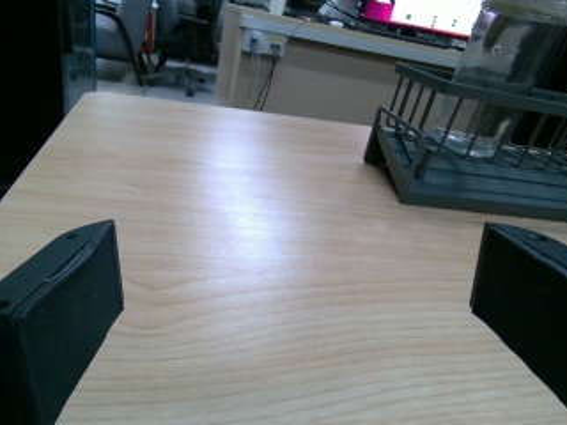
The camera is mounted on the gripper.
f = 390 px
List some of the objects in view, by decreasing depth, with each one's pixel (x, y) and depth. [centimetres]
- office chair: [186, 32], 306.9 cm
- office chair: [121, 27], 281.8 cm
- white power socket: [259, 41], 151.0 cm

